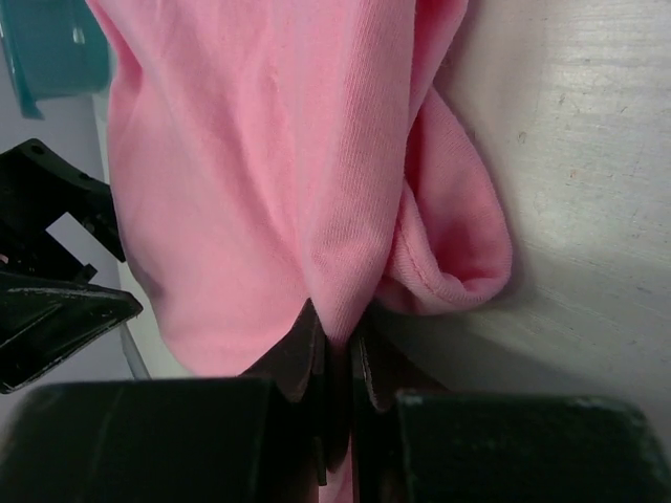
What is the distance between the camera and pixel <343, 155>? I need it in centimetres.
9.2 centimetres
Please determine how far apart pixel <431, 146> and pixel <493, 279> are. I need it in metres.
0.035 metres
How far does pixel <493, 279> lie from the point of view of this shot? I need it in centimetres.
9.4 centimetres
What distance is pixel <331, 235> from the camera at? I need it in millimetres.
99 millimetres
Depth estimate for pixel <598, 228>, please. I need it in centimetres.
8.2 centimetres
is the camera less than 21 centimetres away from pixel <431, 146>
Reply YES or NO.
YES
